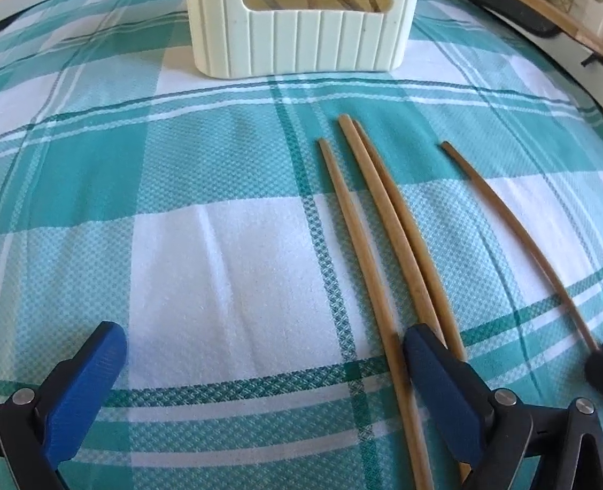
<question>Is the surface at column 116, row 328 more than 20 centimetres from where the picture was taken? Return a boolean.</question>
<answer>false</answer>
